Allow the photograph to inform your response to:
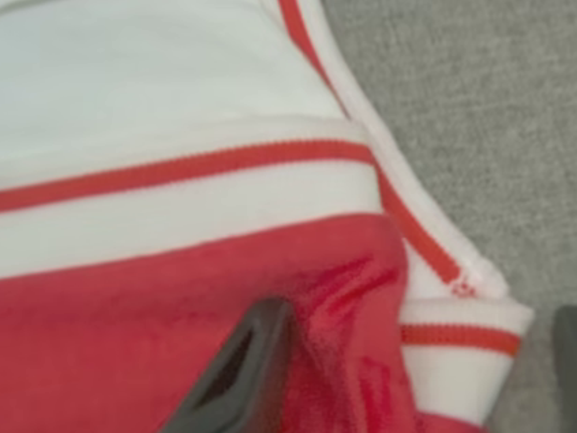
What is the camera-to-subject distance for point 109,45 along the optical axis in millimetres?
126

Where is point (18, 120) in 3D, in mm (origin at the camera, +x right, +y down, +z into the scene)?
(-43, -15, 122)

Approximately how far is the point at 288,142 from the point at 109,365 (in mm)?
43

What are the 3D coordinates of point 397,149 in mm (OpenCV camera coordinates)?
(18, -11, 110)

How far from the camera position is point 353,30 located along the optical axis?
0.416 feet

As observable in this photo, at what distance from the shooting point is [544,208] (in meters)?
0.102

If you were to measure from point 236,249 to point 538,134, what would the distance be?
0.052 metres

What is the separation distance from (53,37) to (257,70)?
0.036 metres

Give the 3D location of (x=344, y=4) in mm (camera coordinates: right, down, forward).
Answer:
(11, -40, 130)

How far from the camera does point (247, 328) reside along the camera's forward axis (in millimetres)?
96

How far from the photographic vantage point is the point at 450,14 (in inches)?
4.88

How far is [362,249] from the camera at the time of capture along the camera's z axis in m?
0.099

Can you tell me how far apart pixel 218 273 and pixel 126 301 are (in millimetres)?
15

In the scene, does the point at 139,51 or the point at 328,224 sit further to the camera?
the point at 139,51

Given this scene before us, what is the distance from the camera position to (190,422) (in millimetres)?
81

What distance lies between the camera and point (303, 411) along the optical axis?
0.309 ft

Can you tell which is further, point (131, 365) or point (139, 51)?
point (139, 51)

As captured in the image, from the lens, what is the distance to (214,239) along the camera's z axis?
0.105 metres

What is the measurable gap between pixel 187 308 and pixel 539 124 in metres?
0.064

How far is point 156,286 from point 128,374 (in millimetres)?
14
